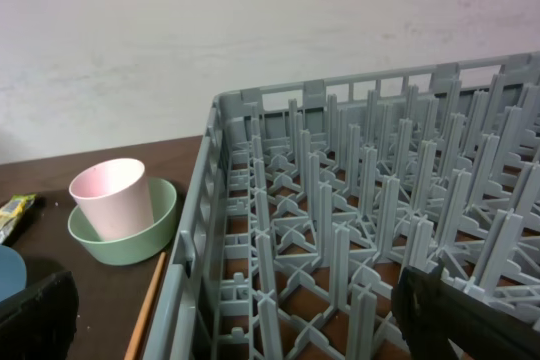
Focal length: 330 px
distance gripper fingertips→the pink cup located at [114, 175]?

roughly 28.9 cm

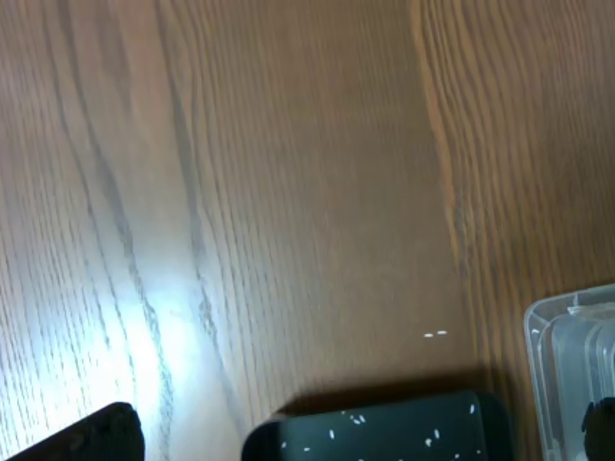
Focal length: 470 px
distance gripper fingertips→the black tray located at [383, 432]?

roughly 28.5 cm

